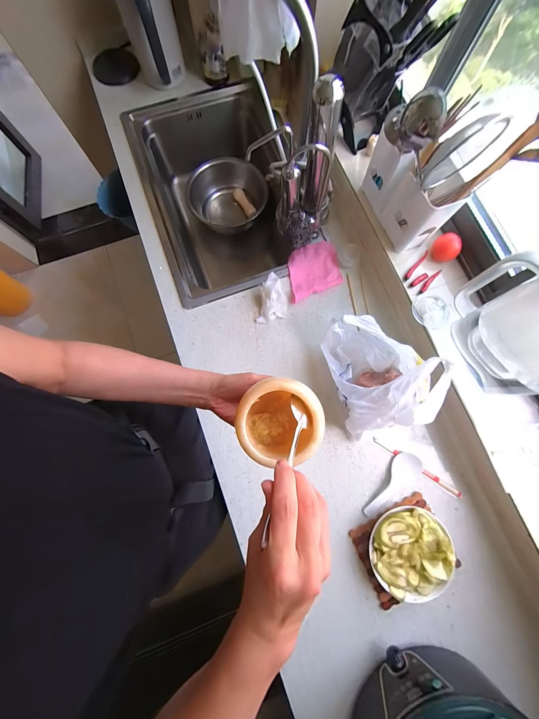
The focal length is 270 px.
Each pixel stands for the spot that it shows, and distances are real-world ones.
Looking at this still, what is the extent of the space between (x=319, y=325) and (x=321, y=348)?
0.258 feet

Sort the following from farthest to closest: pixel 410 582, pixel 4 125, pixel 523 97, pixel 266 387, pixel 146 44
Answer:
pixel 4 125 → pixel 146 44 → pixel 523 97 → pixel 410 582 → pixel 266 387

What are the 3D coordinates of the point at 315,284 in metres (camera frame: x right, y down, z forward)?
(0.124, -0.201, 0.713)

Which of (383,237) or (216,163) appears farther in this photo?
(216,163)

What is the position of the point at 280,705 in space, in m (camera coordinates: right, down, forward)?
(0.024, 0.792, 0.610)

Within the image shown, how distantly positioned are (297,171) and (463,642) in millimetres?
1072

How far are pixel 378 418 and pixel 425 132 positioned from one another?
1.593 feet

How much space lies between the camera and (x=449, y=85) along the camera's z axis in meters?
0.579

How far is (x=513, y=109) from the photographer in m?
0.677

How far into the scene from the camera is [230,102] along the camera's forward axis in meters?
0.864

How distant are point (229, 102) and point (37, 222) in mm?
1504

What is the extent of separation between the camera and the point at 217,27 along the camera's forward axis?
50.6 centimetres

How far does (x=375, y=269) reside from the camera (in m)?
0.721

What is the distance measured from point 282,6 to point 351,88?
354 millimetres

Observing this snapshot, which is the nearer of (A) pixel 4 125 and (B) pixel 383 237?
(B) pixel 383 237

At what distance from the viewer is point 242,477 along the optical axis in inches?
24.17

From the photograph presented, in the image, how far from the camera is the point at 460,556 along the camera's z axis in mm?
604

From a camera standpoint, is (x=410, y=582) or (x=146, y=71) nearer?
(x=410, y=582)

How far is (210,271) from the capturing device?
1.098 metres

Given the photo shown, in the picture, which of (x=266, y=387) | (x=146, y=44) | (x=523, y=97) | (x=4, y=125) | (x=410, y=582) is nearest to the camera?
(x=266, y=387)

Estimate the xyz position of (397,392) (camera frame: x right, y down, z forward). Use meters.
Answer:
(0.243, 0.063, 0.505)

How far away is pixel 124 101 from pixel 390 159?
873 mm

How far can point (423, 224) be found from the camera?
0.551 metres
